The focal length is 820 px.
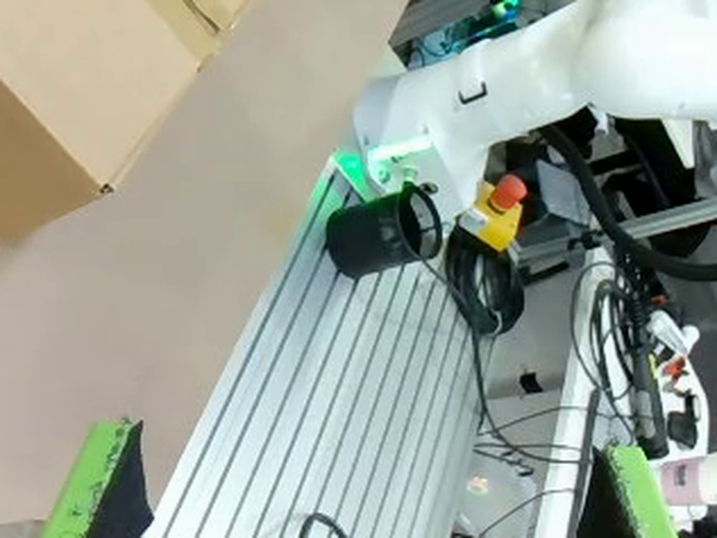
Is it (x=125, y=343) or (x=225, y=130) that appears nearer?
(x=125, y=343)

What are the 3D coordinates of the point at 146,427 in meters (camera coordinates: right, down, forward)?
(-0.128, 0.097, 0.483)

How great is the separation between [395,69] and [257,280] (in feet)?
1.762

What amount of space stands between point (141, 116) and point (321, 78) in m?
0.328

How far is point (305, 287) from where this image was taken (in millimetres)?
842

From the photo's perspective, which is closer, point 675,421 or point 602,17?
point 602,17

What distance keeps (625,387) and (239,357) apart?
2.227 feet

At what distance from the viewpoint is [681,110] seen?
2.379 feet

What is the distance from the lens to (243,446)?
723mm

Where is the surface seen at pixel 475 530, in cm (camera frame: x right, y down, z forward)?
(15.3, 33.5, 101.9)

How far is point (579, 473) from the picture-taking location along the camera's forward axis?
100.0 cm

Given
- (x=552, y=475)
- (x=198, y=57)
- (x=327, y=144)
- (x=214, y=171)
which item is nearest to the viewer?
(x=198, y=57)

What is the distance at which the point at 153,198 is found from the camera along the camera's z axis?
1.727 feet

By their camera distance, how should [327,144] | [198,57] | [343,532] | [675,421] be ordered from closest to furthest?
1. [198,57]
2. [327,144]
3. [343,532]
4. [675,421]

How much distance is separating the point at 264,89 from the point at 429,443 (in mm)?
490

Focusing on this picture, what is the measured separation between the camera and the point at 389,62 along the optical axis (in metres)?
1.030

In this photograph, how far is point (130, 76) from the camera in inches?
15.37

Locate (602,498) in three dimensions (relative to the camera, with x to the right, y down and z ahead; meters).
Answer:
(0.041, 0.038, 0.130)

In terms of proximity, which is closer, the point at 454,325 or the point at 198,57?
the point at 198,57

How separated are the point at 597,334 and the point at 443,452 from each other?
0.312 metres

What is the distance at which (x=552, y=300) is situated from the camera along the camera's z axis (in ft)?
3.998

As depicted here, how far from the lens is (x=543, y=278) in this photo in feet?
4.010

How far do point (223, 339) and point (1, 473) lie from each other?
0.615 feet
